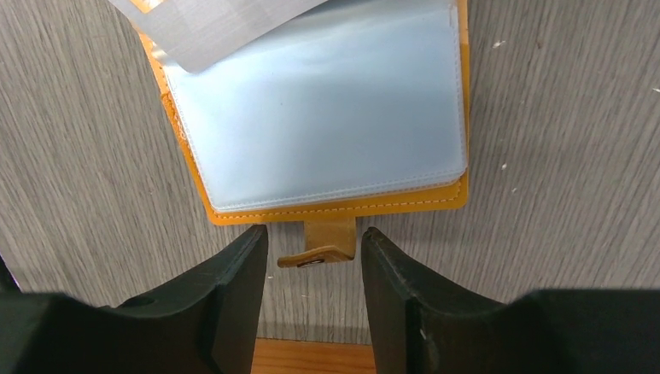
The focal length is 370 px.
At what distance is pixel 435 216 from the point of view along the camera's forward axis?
15.2 centimetres

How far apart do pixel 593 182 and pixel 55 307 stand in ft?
0.543

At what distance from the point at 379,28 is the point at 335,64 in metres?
0.016

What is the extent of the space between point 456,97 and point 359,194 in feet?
0.149

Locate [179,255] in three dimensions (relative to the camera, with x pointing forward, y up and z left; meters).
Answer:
(0.169, -0.032, 0.070)

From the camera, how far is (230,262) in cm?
10.1

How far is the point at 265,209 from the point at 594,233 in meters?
0.134

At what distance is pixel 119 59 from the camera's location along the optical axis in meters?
0.125

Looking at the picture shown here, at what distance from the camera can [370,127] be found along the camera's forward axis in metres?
0.121

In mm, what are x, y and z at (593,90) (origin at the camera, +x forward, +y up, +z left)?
(124, 32, -88)

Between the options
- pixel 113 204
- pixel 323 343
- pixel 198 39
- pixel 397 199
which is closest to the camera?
pixel 198 39

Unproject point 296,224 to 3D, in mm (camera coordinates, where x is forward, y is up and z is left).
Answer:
(157, -16, 14)

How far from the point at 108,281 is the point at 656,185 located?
241 millimetres

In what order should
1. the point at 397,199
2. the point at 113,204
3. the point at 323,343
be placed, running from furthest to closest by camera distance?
the point at 323,343, the point at 113,204, the point at 397,199

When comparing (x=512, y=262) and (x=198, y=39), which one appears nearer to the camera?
(x=198, y=39)

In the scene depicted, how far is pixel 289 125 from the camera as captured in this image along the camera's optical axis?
0.121 meters

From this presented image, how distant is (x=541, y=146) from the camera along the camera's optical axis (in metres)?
0.135

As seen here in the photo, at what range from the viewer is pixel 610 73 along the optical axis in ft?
0.398

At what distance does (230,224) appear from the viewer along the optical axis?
0.522 feet

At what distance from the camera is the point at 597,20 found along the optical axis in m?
0.114

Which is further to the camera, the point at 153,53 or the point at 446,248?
the point at 446,248

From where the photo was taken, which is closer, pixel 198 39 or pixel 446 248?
pixel 198 39

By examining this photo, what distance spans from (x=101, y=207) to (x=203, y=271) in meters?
0.093
